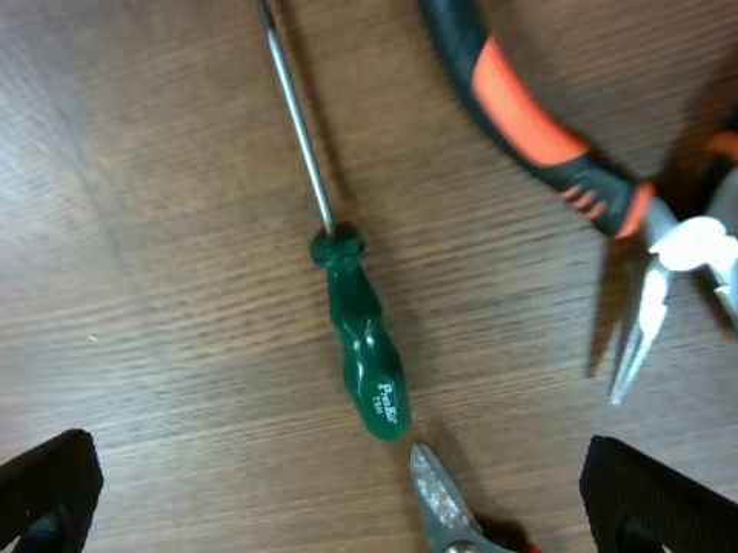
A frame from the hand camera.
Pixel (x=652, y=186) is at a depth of 149 mm.
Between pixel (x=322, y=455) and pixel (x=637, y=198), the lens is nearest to pixel (x=637, y=198).
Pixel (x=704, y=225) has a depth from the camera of 141 mm.
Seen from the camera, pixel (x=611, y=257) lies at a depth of 159 mm.
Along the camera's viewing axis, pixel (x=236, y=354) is 164 mm out.
